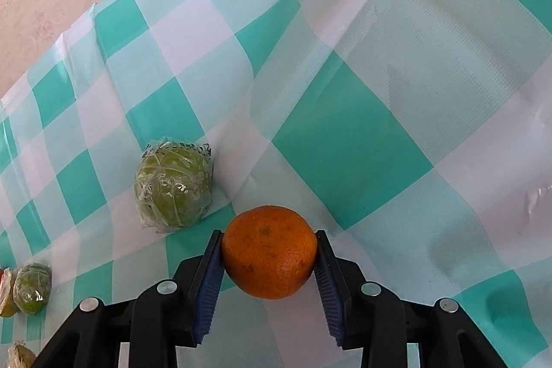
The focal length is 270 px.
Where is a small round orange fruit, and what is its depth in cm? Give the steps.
Location: (267, 244)
Edges: (222, 243), (314, 260)
Size in the image = √((314 - 222)² + (260 - 243)²) = 94 px
Real size ≈ 3.8 cm
Distance from the camera = focal length · real size / size in the image = 270 · 3.8 / 94 = 10.9 cm
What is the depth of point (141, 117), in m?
0.20
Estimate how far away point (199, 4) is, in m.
0.18
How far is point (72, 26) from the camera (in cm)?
19.2
